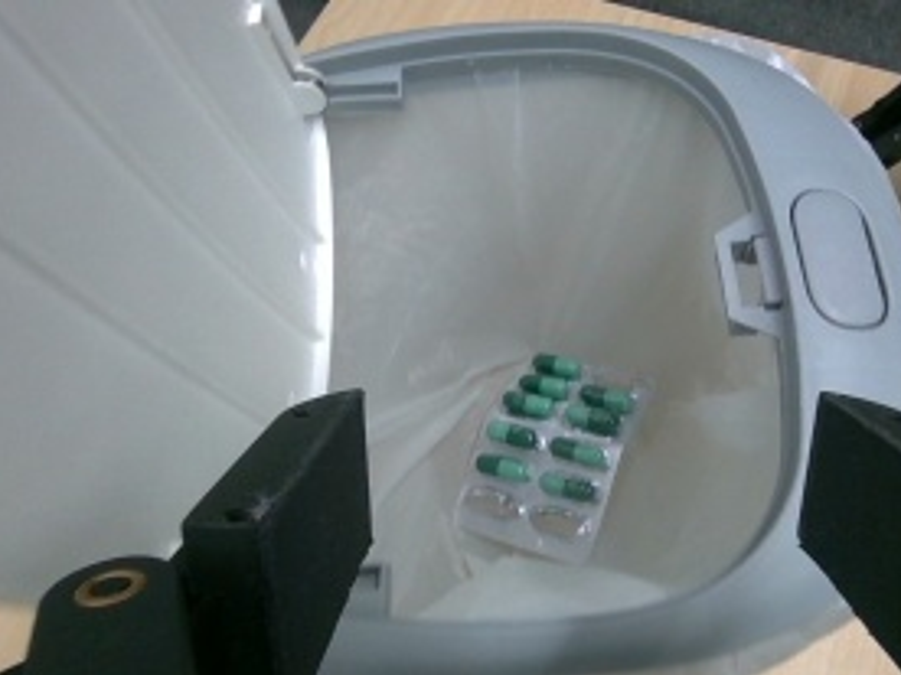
Counting pixel columns from the left edge, does the oval grey push button at (840, 269) sit in a higher-numbered column than the white lid at (86, 229)?
A. no B. yes
-> B
Would light from a torch held at the oval grey push button at (840, 269) have to travel right or left across the picture to reach the white lid at (86, 229)?
A. right B. left
-> B
Suppose you skip the green-capsule blister pack at (563, 422) except when it is nearer the camera than the oval grey push button at (840, 269). Do you skip the green-capsule blister pack at (563, 422)?
A. no B. yes
-> B
Which one would leave more free room on a small plate if set down on it, the green-capsule blister pack at (563, 422) or the oval grey push button at (840, 269)?
A. the green-capsule blister pack B. the oval grey push button
-> B
If someone wrongly assumed the white lid at (86, 229) and the oval grey push button at (840, 269) were equally far from the camera, would they underestimate or overestimate how big the oval grey push button at (840, 269) is compared with the white lid at (86, 229)?
A. underestimate B. overestimate
-> A
